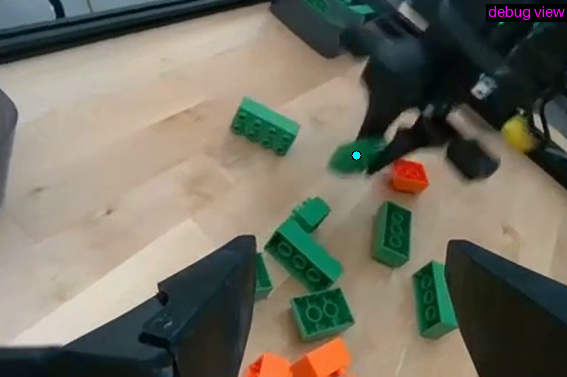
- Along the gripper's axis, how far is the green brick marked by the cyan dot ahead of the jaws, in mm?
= 309
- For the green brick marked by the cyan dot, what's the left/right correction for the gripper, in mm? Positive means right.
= 32
